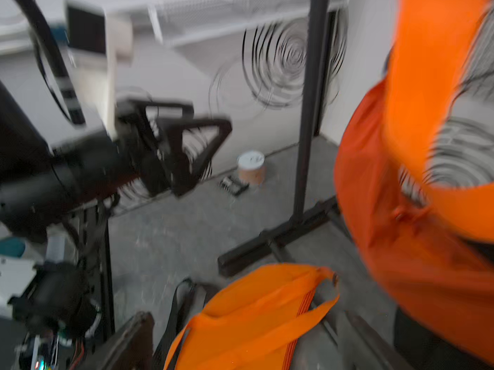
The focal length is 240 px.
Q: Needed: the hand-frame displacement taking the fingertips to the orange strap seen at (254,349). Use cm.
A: right by 1.1cm, down by 28.5cm and forward by 16.1cm
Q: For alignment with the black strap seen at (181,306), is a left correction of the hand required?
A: yes
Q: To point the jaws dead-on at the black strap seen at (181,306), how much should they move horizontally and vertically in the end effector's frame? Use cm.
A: left by 12.3cm and down by 29.3cm
